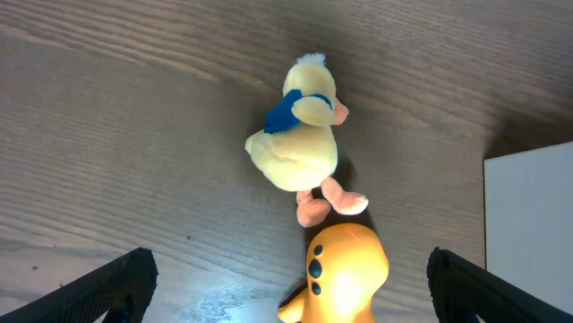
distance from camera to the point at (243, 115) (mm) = 292
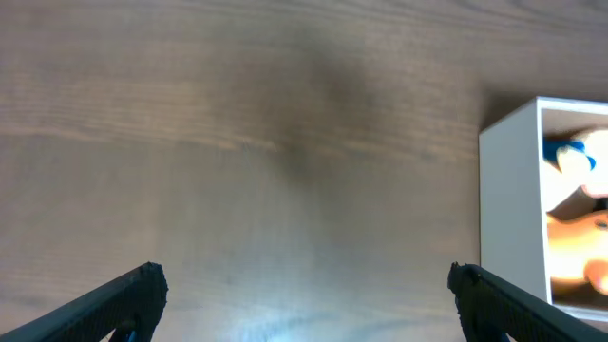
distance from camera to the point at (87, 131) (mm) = 383
